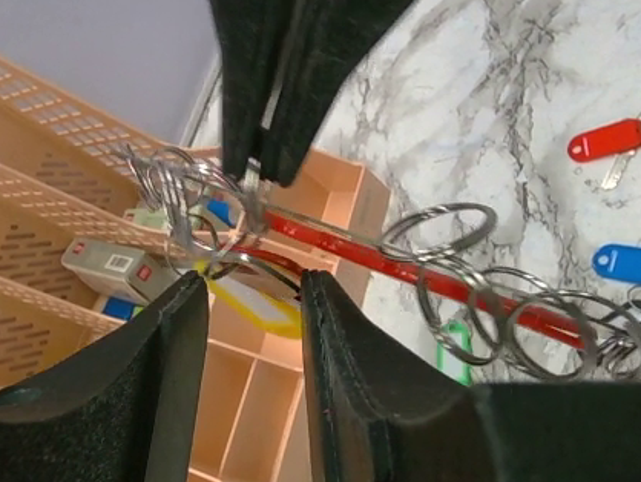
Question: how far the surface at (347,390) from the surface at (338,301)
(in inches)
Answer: Approximately 1.6 in.

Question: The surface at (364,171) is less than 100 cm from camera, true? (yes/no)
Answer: Yes.

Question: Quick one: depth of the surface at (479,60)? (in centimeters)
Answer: Approximately 50.0 cm.

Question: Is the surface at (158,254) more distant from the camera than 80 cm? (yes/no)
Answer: No.

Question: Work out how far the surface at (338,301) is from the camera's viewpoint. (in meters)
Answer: Approximately 0.118 m.

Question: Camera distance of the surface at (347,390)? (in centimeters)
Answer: Approximately 7.8 cm.

